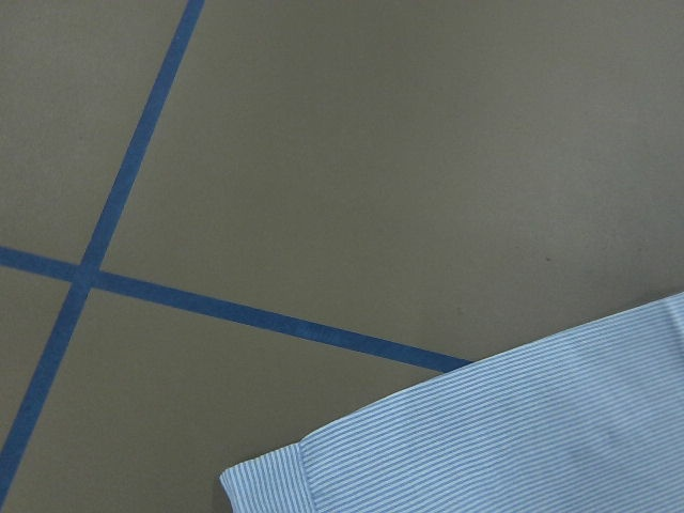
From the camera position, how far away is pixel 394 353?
0.275 meters

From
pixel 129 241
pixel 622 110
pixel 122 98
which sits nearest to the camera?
pixel 129 241

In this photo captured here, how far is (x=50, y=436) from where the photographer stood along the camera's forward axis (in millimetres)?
235

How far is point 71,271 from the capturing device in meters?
0.261

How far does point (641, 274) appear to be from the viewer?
1.044ft

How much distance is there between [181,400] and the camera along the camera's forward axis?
0.819 feet

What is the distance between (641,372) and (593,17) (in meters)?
0.273

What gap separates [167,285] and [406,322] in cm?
13.3

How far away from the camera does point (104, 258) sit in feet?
0.873

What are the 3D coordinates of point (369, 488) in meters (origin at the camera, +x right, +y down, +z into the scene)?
(0.013, 0.114, 0.247)

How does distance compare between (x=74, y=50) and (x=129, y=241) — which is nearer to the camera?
(x=129, y=241)

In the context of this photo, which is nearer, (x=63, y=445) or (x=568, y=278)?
(x=63, y=445)

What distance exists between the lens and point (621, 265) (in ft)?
1.043

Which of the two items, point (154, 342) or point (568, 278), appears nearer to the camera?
point (154, 342)

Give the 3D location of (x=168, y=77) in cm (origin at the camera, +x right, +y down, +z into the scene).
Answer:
(-10.8, -11.3, 30.8)

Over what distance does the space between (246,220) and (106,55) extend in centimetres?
13.9

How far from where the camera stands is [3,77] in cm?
29.0

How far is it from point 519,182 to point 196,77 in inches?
8.57

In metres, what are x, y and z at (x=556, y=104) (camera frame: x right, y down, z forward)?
(0.151, -0.110, 0.352)

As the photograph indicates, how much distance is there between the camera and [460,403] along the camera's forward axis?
0.884ft

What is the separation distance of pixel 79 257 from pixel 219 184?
0.084 m

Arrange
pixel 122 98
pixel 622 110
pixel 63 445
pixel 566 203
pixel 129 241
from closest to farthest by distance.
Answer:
1. pixel 63 445
2. pixel 129 241
3. pixel 122 98
4. pixel 566 203
5. pixel 622 110

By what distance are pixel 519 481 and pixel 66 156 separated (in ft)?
1.004
